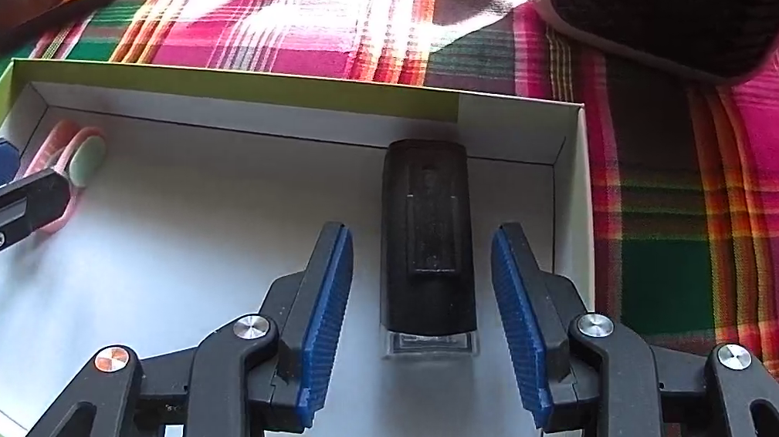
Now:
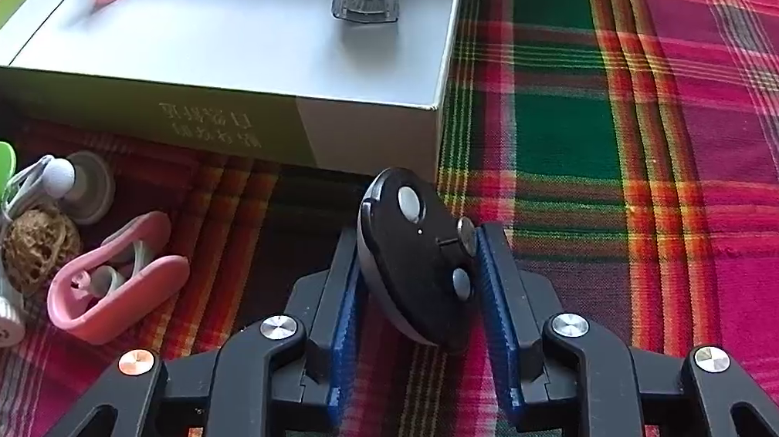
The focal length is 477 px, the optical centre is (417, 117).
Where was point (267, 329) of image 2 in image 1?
on the gripper
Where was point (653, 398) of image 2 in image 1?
on the gripper
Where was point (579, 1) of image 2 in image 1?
[700, 276]
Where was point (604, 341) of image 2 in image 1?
on the gripper
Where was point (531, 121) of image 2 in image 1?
out of view
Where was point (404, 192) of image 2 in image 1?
out of view
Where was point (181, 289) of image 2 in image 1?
out of view
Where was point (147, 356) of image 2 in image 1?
on the gripper
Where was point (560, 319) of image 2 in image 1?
on the gripper
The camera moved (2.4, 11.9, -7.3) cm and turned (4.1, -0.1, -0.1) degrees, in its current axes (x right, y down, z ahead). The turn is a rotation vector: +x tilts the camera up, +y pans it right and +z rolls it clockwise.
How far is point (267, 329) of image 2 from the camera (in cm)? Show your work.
Match in image 1: it moves with the camera, so can't triangulate
Estimated depth ≈ 7.7 cm
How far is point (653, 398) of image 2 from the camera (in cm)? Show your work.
Match in image 1: it moves with the camera, so can't triangulate
Estimated depth ≈ 6.3 cm
